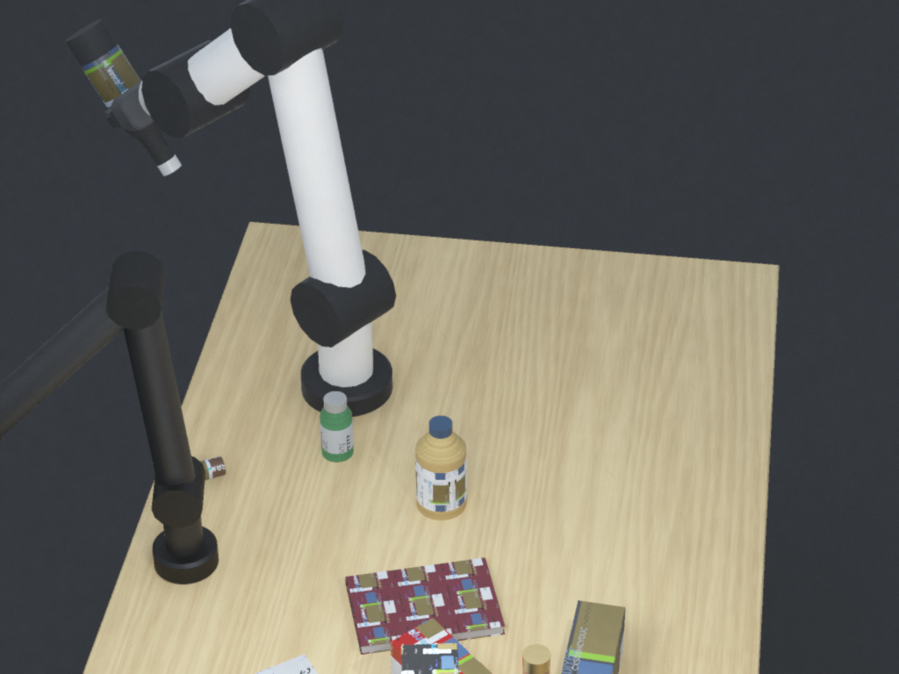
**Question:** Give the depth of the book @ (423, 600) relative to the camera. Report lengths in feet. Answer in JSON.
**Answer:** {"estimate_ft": 9.0}

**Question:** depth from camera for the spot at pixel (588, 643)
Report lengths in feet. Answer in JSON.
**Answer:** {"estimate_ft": 8.5}

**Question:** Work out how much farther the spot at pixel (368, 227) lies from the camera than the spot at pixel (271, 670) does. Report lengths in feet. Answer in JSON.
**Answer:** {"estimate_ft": 5.7}

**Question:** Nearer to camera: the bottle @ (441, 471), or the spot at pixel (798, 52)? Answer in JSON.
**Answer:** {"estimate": "bottle @ (441, 471)"}

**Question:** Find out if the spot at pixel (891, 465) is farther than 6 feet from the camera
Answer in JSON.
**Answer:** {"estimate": true}

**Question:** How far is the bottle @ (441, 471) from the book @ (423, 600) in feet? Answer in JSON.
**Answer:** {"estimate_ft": 0.6}

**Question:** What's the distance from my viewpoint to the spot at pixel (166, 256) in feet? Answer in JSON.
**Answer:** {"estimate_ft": 14.2}

